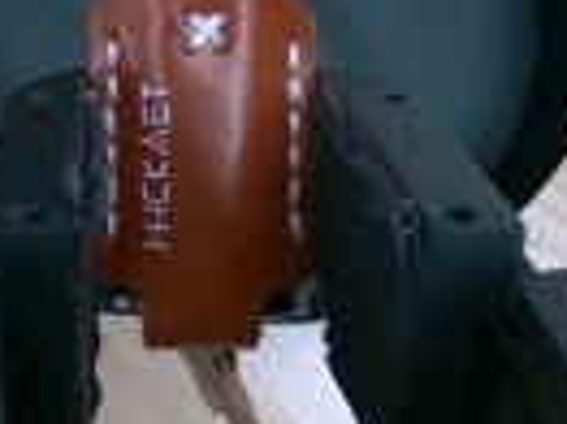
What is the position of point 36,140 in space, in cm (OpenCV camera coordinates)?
(-2.4, -0.7, 8.8)

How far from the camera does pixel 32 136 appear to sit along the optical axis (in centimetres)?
8.8

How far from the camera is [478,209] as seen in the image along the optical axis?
8.2 centimetres

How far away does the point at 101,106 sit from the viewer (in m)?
0.098

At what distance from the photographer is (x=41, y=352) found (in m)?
0.077

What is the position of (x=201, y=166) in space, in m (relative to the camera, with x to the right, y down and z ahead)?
(-0.009, -0.005, 0.097)

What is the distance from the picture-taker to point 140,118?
0.096 meters

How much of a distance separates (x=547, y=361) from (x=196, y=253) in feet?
0.123

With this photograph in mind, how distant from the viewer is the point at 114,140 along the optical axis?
0.097 meters

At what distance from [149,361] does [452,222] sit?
6.25 inches

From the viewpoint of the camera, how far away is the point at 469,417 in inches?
3.36

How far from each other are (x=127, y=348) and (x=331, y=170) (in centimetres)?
14.4

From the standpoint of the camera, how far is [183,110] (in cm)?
9.6

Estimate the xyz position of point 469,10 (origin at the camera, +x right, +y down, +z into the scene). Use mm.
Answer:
(46, -51, 245)

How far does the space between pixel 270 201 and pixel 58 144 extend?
0.94 inches

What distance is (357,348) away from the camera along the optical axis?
3.60 inches
